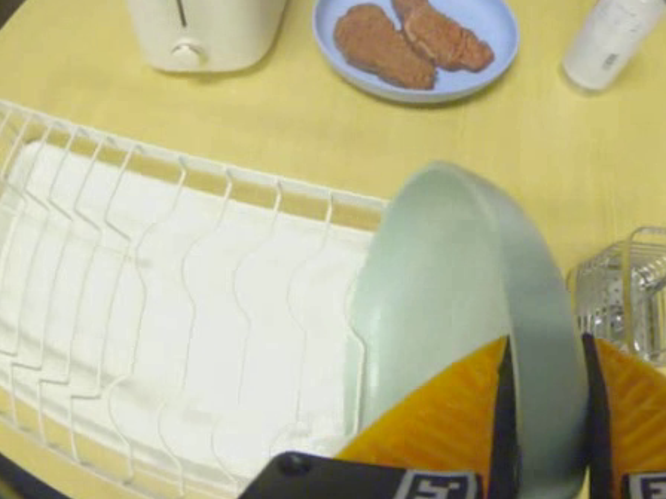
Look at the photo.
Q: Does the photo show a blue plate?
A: yep
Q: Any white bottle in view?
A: yep
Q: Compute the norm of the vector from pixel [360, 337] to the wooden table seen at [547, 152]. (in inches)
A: ~10.3 inches
